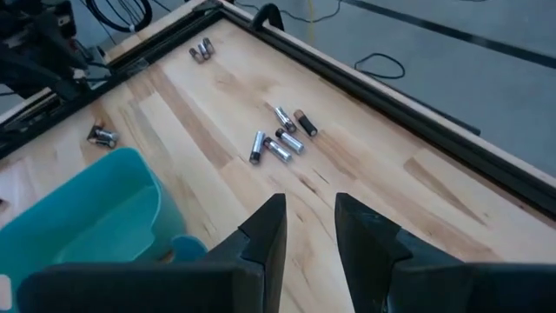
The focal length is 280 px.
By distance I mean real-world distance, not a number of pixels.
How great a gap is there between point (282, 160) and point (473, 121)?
4.369 feet

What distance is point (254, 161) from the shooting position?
395 mm

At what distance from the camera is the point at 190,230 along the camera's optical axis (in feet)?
1.195

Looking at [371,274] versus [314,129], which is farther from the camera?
[314,129]

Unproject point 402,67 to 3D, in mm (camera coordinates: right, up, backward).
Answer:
(723, 540, -1652)

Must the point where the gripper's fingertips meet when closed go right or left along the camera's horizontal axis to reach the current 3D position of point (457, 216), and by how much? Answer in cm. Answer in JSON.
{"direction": "right", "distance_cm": 17.7}

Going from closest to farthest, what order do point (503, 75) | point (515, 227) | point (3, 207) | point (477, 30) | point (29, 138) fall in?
point (515, 227), point (3, 207), point (29, 138), point (503, 75), point (477, 30)

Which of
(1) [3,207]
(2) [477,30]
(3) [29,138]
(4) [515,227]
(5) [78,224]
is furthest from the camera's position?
(2) [477,30]

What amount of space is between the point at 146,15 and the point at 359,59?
1.222 meters

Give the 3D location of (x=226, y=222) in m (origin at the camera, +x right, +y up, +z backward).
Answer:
(-0.068, -0.080, -0.359)

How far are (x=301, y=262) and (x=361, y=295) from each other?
0.799 feet

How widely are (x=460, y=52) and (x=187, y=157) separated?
5.845 feet

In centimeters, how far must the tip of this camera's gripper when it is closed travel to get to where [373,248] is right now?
4.4

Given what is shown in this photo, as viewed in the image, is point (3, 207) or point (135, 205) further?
point (3, 207)

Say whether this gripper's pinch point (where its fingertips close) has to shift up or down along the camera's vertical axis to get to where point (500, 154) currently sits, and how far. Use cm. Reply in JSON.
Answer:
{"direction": "up", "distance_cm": 2.4}

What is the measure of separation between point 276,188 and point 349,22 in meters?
2.031

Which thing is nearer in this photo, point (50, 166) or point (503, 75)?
point (50, 166)

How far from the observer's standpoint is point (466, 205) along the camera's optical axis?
0.979ft

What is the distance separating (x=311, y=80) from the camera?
18.43 inches

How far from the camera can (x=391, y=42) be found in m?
1.810

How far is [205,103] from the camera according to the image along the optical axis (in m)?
0.502

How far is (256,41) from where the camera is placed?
57.5cm

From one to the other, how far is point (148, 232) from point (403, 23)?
207.3 cm

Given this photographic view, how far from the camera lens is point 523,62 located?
4.798 feet

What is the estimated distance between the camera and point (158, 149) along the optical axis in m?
0.464

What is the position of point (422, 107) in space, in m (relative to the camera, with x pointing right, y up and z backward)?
(0.185, 0.067, -0.364)

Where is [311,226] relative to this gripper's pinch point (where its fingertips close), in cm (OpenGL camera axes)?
(2.6, -6.0, -21.9)
